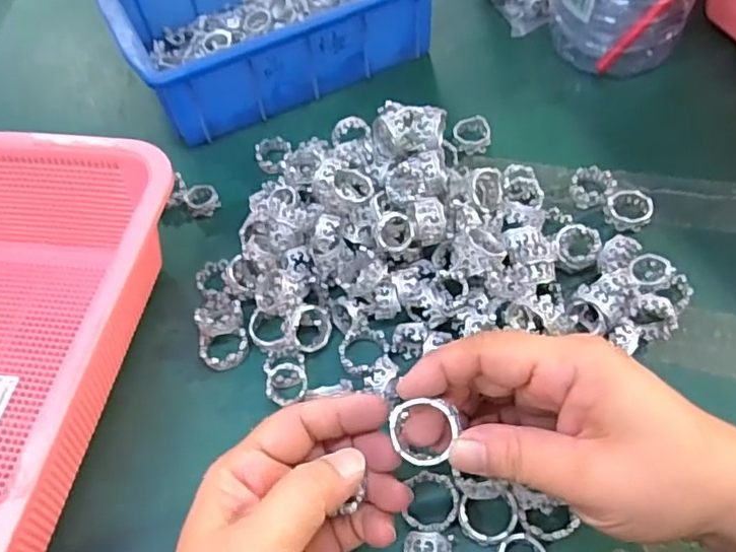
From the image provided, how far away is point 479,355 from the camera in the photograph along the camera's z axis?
230mm

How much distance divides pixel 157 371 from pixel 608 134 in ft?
1.147

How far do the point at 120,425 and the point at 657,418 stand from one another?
0.267 m

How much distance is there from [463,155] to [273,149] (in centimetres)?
14.0

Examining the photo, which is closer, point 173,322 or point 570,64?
point 173,322

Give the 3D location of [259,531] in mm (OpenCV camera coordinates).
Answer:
(-38, 89, 207)

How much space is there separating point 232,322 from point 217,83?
18.6 centimetres

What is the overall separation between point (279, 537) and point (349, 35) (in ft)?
1.213

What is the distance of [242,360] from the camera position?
1.127ft

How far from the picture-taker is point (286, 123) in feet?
1.538

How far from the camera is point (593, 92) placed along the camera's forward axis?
46.2 centimetres

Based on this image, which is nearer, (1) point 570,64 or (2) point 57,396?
(2) point 57,396

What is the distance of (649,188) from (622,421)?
0.791 ft

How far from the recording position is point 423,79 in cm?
48.5

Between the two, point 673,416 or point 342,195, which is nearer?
point 673,416

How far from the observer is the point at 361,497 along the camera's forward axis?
252 mm

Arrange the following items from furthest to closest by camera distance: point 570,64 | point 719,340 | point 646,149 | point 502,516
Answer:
point 570,64, point 646,149, point 719,340, point 502,516

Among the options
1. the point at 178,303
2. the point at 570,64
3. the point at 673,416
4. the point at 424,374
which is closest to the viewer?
the point at 673,416

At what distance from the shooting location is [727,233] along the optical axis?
37.7cm

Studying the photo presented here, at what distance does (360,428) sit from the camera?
0.840 ft

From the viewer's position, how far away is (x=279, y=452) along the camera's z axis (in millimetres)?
244

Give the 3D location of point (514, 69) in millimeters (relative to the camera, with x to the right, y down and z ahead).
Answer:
(119, -169, 488)

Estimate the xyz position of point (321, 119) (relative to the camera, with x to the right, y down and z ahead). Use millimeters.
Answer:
(-37, -124, 468)
